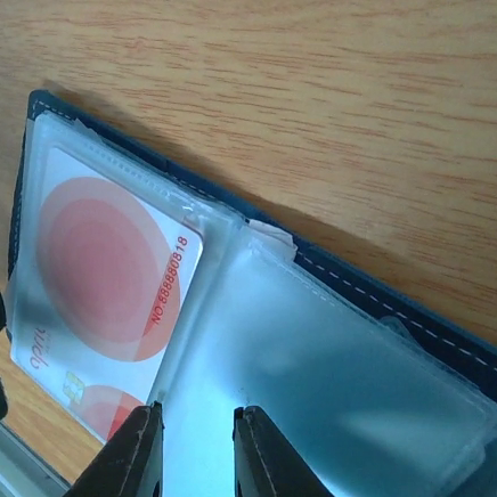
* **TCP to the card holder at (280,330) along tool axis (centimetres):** 0.9
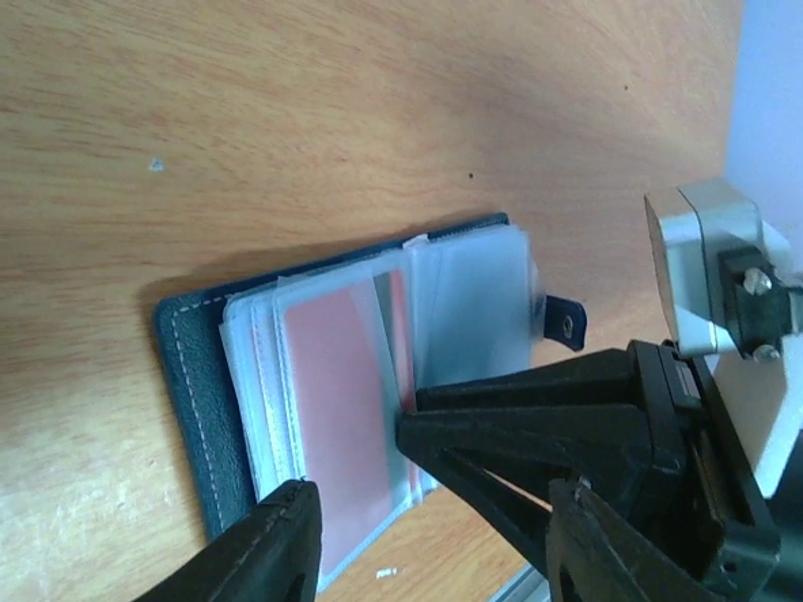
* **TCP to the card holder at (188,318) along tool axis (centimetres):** 4.1
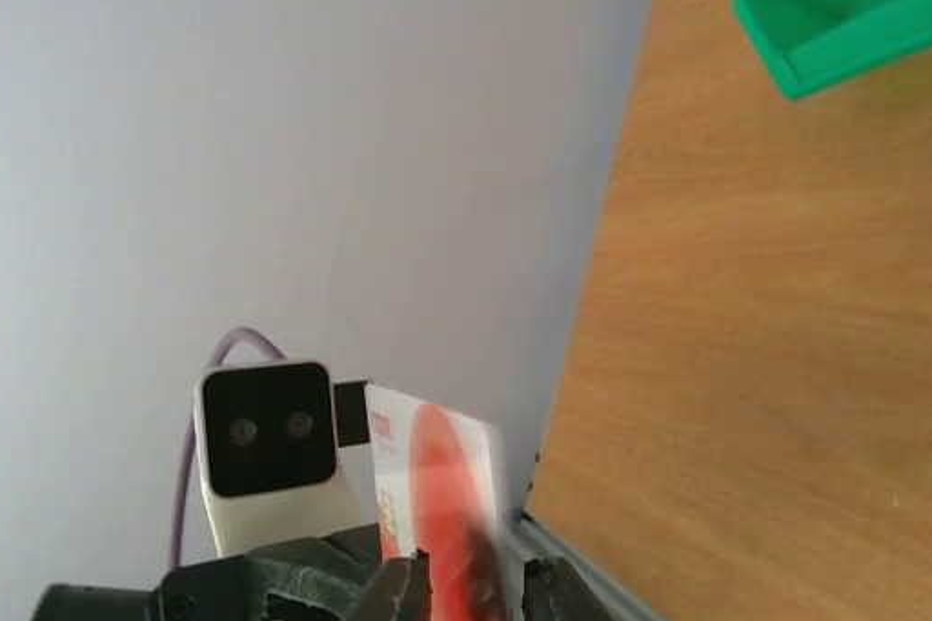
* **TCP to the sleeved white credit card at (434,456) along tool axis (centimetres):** 2.0
